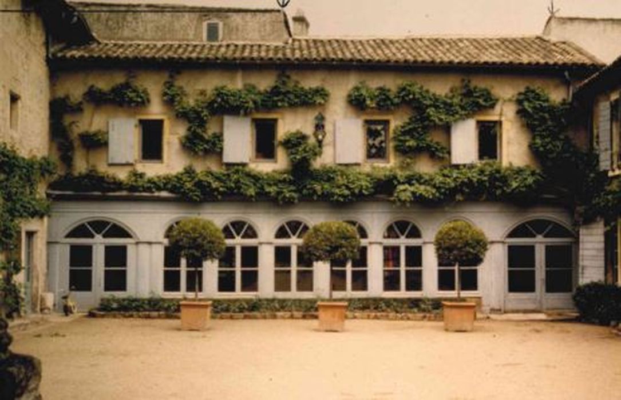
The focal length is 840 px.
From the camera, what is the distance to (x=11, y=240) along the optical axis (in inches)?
775

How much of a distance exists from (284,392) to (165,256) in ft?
45.2

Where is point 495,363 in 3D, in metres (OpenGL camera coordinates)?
(3.09, -2.74, -13.98)

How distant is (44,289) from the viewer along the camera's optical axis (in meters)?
23.5

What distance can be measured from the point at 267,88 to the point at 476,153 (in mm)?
6391

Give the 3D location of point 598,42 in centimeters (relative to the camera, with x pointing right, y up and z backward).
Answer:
(907, 497, -2631)

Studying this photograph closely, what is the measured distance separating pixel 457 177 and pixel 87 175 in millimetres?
10503

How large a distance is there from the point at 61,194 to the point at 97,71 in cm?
374

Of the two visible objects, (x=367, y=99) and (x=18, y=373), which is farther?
(x=367, y=99)

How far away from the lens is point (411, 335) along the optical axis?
18.3 metres

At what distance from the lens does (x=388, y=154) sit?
80.3 ft

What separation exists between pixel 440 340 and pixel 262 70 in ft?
34.6

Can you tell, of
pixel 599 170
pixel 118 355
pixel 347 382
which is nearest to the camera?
pixel 347 382

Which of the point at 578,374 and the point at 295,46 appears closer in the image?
the point at 578,374

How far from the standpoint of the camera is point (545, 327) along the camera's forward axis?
20578mm

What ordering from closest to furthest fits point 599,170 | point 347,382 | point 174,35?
1. point 347,382
2. point 599,170
3. point 174,35

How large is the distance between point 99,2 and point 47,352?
19.3 metres

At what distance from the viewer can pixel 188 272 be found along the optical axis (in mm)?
24188

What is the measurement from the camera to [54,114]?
2398 centimetres

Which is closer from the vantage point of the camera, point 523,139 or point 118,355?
point 118,355

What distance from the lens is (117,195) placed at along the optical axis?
2386 cm

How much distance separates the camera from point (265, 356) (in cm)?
1463

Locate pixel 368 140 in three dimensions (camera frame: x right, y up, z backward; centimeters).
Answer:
(170, 176, -2458)
